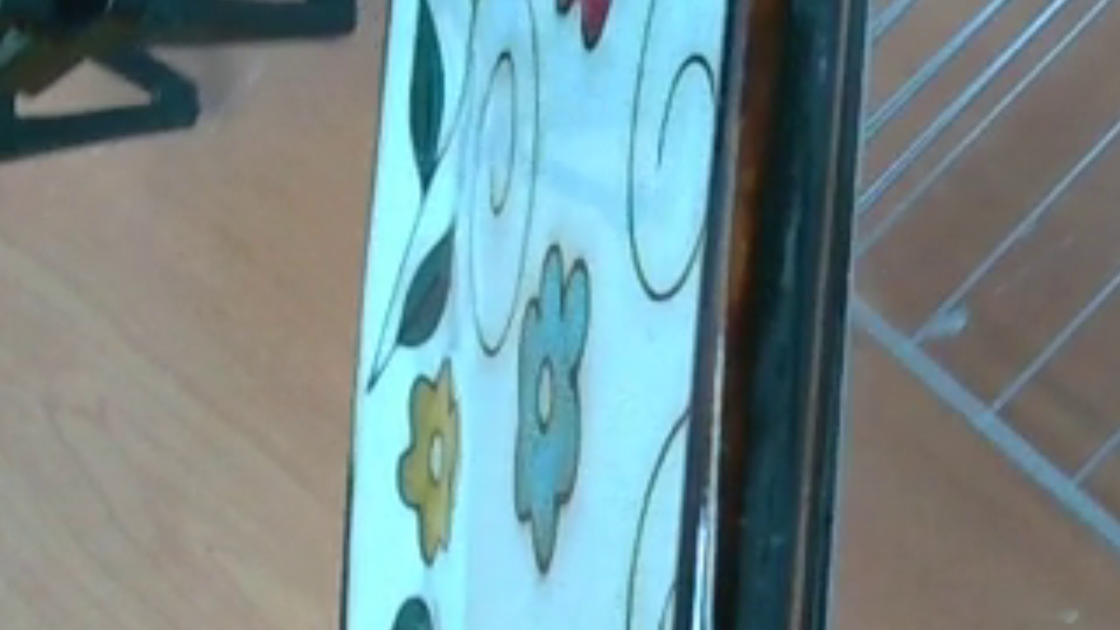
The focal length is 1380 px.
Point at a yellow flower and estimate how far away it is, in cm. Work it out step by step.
Location: (428, 460)
Opposite edges: (420, 543), (439, 373)
Size in the image = sqrt((439 - 420)^2 + (543 - 373)^2) = 171 px
True size ≈ 2.6 cm
Depth = focal length * true size / size in the image = 1380 * 2.6 / 171 = 21.0 cm
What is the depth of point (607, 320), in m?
0.128
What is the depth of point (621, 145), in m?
0.128
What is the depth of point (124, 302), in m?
0.480
